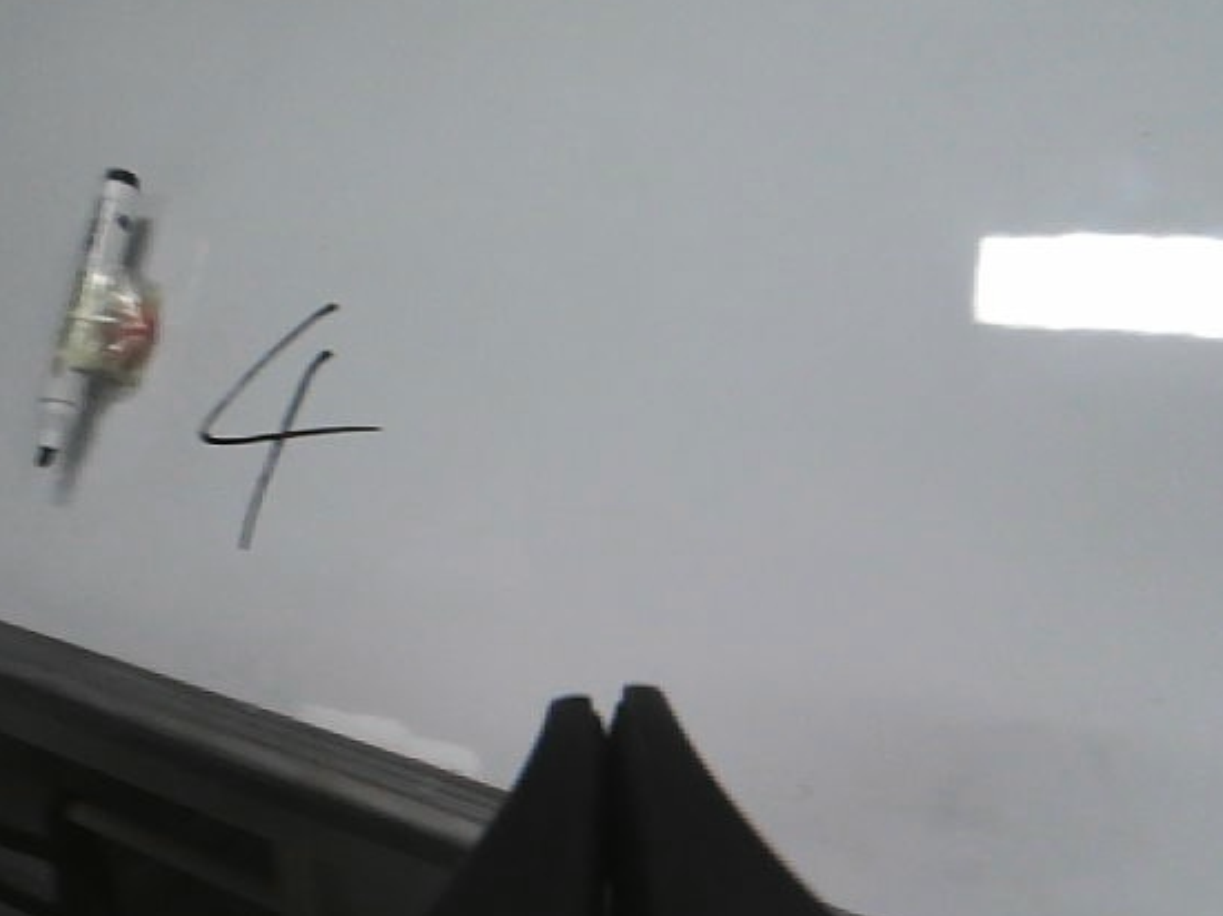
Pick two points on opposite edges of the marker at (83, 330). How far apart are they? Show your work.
Physical span ≈ 12.7 cm
Edges: (45, 465), (128, 172)
Apparent span = sqrt((128 - 45)^2 + (465 - 172)^2) = 305 px
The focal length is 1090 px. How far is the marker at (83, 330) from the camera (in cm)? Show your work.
Depth = focal length * physical span / apparent span = 1090 * 12.7 / 305 = 45.4 cm
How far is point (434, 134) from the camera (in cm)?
42.1
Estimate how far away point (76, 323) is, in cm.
43.7
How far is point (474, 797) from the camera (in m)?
0.326
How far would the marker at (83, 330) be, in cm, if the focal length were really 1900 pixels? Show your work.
Depth = focal length * physical span / apparent span = 1900 * 12.7 / 305 = 79.1 cm
